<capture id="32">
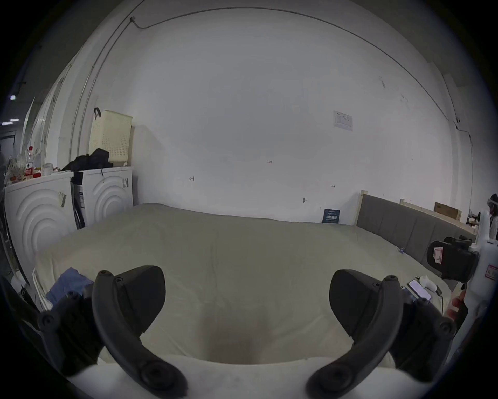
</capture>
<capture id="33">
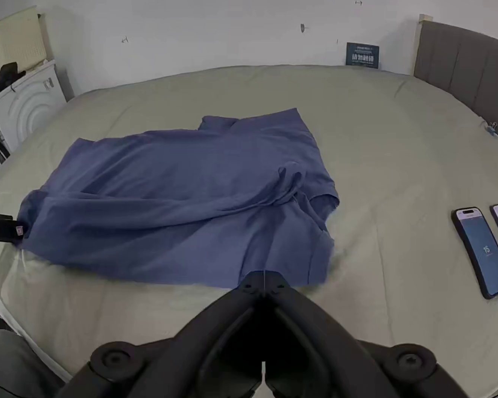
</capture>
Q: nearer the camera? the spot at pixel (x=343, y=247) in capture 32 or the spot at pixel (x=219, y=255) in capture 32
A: The spot at pixel (x=219, y=255) in capture 32.
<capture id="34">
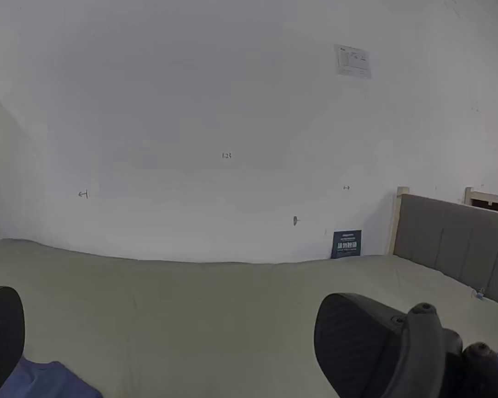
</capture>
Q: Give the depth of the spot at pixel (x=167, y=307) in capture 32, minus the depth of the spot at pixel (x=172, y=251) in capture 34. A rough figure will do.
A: -83cm.
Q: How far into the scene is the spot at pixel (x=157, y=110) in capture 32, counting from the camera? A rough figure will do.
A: 106cm.
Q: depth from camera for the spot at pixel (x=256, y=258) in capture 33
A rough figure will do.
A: 23cm.
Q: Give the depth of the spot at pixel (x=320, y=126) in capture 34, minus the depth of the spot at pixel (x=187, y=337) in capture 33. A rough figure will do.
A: 114cm.
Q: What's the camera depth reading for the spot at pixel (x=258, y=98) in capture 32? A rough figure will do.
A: 105cm.
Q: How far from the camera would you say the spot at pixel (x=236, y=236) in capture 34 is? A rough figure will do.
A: 117cm.
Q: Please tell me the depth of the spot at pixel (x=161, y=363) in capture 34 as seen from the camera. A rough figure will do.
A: 47cm.
